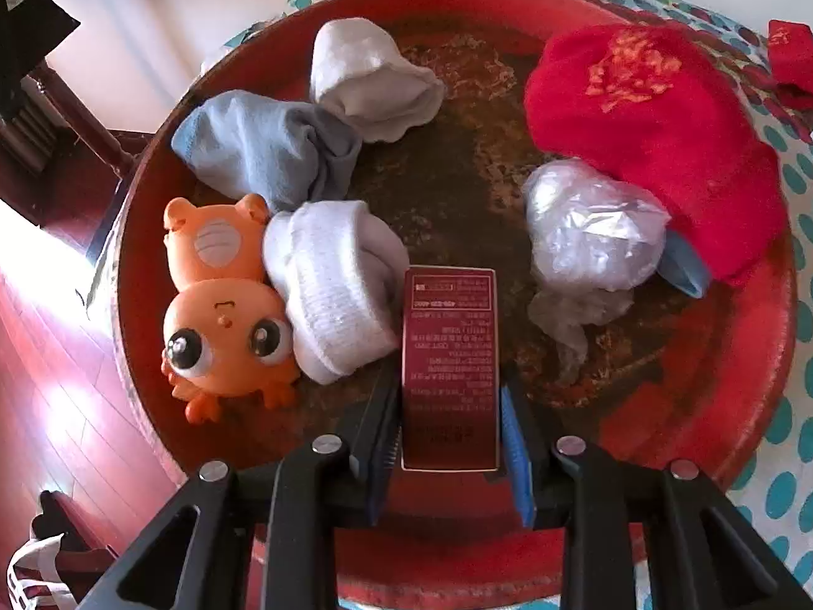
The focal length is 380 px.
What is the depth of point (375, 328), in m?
0.110
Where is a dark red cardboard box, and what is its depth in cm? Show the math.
Location: (451, 305)
Edge pixels: (402, 368), (497, 368)
Size in pixels = 497 - 402 = 95 px
Actual size ≈ 2.6 cm
Depth = focal length · actual size / size in pixels = 380 · 2.6 / 95 = 10.4 cm
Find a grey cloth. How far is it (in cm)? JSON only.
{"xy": [289, 153], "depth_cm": 13.8}
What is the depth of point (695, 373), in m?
0.134
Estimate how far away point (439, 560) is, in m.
0.099
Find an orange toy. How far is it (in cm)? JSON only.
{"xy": [227, 330], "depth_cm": 10.9}
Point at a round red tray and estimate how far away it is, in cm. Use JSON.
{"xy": [686, 377], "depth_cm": 13.4}
